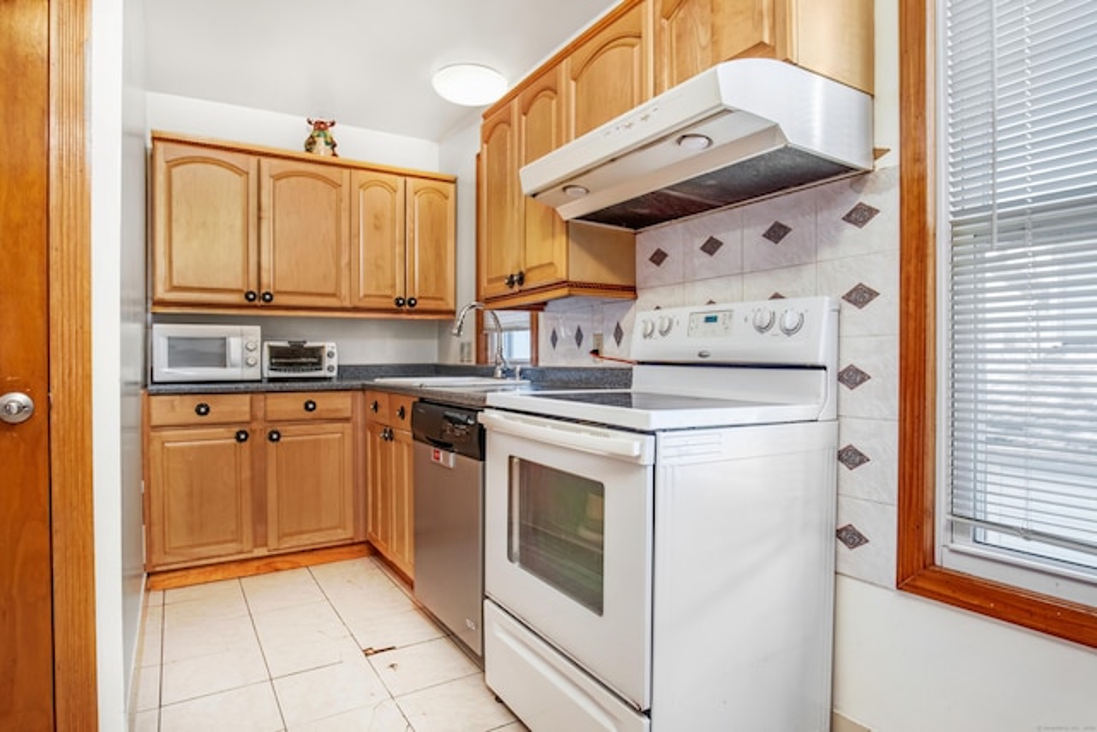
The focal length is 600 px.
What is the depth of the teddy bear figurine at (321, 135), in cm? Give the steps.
Edge pixels: (321, 119), (321, 155)
Real size ≈ 21.0 cm
Size in the image = 155 - 119 = 36 px
Distance = focal length * real size / size in the image = 600 * 21.0 / 36 = 350.0 cm
